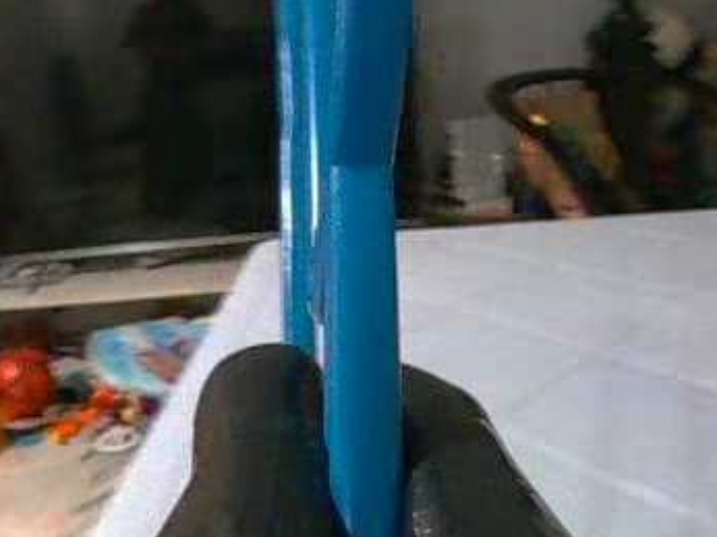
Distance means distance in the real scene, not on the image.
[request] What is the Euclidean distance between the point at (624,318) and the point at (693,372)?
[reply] 8.2 cm.
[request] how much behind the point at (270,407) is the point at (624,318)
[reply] 45.3 cm.
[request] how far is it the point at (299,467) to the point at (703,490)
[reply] 31.5 cm.
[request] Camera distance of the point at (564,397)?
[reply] 42.7 cm.
